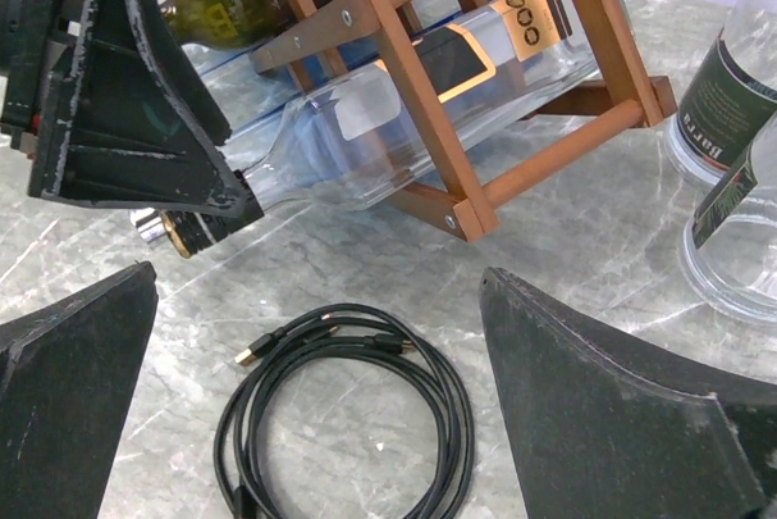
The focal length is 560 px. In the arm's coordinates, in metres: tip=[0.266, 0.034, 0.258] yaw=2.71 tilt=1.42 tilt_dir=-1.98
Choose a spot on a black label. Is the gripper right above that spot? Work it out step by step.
Black label: pixel (727, 103)
Spot straight below the gripper: (383, 437)
Gap right in the image ≈ 0.234 m
Gap up in the image ≈ 0.181 m
Image right, in the arm's axes = (cos(yaw), sin(yaw)) = (cos(2.71), sin(2.71)) = (-0.908, 0.418)
Image up, in the arm's axes = (-sin(yaw), cos(yaw)) = (-0.418, -0.908)
Move = gap right × image right + gap up × image up = 0.234 × (-0.908, 0.418) + 0.181 × (-0.418, -0.908) = (-0.288, -0.067) m
New position = tip + move = (0.266, 0.034) + (-0.288, -0.067) = (-0.022, -0.033) m
Length of the move = √((-0.288)² + (-0.067)²) = 0.296 m
Lined up (within 0.02 m)? 0.296 ≥ 0.02, so no
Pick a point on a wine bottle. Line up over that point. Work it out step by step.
Wine bottle: pixel (347, 154)
Spot straight below the gripper: (383, 437)
Gap right in the image ≈ -0.003 m
Gap up in the image ≈ 0.107 m
Image right, in the arm's axes = (cos(yaw), sin(yaw)) = (cos(2.71), sin(2.71)) = (-0.908, 0.418)
Image up, in the arm's axes = (-sin(yaw), cos(yaw)) = (-0.418, -0.908)
Move = gap right × image right + gap up × image up = -0.003 × (-0.908, 0.418) + 0.107 × (-0.418, -0.908) = (-0.042, -0.098) m
New position = tip + move = (0.266, 0.034) + (-0.042, -0.098) = (0.224, -0.064) m
Length of the move = √((-0.042)² + (-0.098)²) = 0.107 m
Lined up to begin with (within 0.02 m)? 0.107 ≥ 0.02, so no
